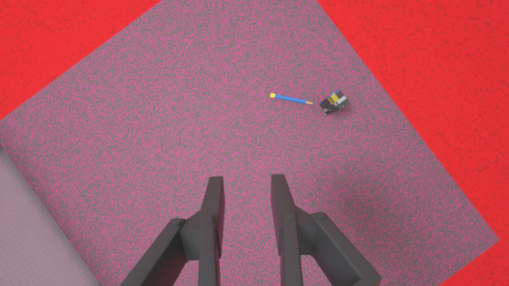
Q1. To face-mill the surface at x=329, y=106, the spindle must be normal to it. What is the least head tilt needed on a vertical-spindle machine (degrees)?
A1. 90

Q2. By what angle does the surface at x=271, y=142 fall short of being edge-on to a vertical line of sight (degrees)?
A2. 90

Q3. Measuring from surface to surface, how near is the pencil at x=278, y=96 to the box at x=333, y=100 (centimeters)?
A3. 0.7

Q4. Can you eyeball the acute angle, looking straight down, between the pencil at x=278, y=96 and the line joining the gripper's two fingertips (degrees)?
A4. 14

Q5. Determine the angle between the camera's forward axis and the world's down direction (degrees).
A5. 1

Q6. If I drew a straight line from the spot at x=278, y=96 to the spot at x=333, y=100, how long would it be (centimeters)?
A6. 11.0

